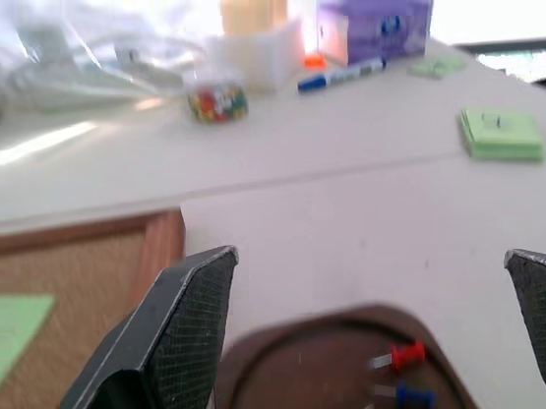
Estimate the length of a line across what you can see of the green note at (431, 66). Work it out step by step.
Physical size ~ 7.3 cm
Opposite edges: (409, 66), (464, 66)
Size in the image = 464 - 409 = 55 px
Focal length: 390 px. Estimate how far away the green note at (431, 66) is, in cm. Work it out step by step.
Depth = focal length * physical size / size in the image = 390 * 7.3 / 55 = 51.8 cm
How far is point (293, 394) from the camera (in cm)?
14.6
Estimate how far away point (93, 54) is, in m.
0.409
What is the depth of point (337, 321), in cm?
17.3
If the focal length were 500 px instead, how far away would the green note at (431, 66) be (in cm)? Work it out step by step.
Depth = focal length * physical size / size in the image = 500 * 7.3 / 55 = 66.4 cm
